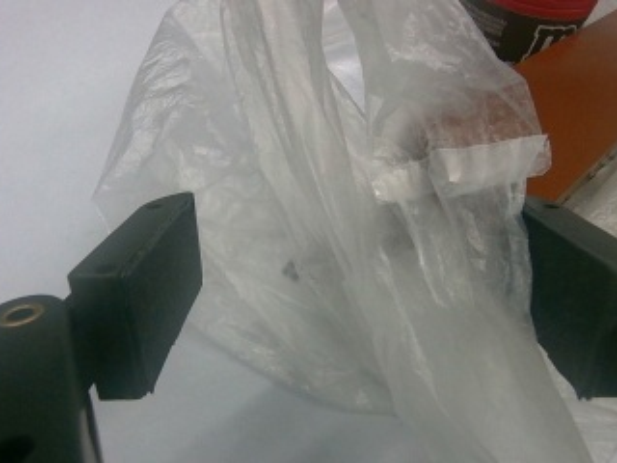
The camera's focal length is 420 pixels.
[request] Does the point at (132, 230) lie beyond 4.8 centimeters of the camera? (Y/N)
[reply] Y.
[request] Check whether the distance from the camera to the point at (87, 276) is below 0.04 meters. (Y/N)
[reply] N.
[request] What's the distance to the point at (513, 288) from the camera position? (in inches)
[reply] The point at (513, 288) sits about 3.4 inches away.
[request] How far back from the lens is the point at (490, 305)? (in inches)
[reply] 3.3 inches from the camera.
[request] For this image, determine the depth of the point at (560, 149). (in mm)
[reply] It's 131 millimeters away.
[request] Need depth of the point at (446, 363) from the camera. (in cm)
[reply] The point at (446, 363) sits about 7.9 centimeters away.
